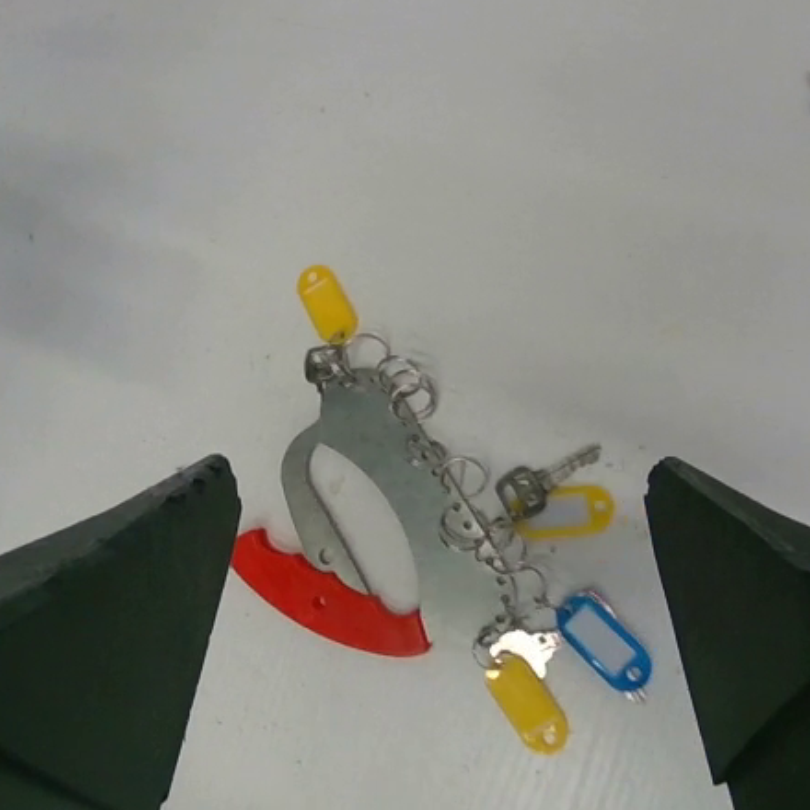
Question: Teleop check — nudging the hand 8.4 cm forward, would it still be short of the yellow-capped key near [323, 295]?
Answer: yes

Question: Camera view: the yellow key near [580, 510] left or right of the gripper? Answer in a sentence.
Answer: With the gripper as reference, the yellow key near [580, 510] sits to the right.

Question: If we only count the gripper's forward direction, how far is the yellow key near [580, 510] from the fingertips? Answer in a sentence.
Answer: In the gripper's forward direction, the gap from the tips to the yellow key near [580, 510] measures 8.7 cm.

